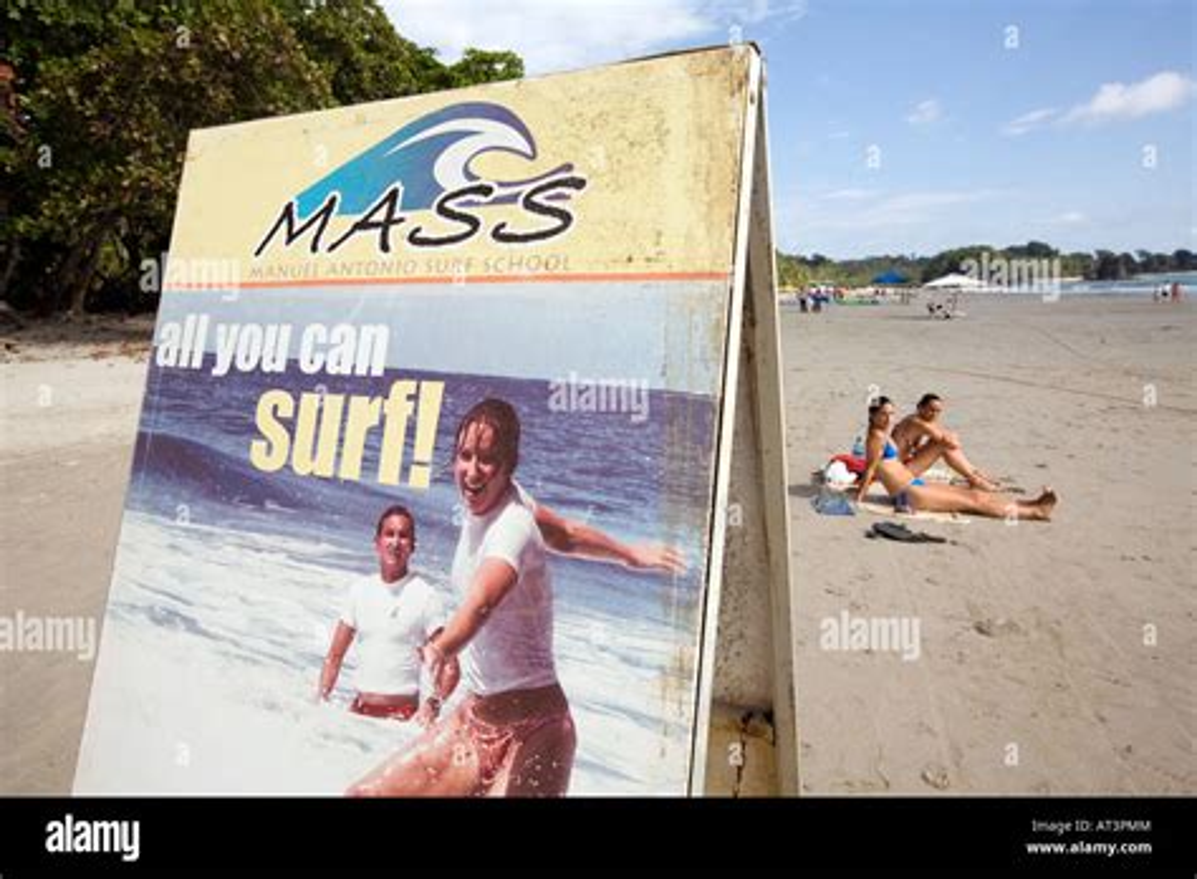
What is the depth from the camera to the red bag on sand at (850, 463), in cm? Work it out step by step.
Edge pixels: (834, 455), (864, 470)
Real span across the view ≈ 30.0 cm
Span in pixels = sqrt((864 - 834)^2 + (470 - 455)^2) = 34 px
Focal length ≈ 790 px
Depth = focal length * real span / span in pixels = 790 * 30.0 / 34 = 697.1 cm
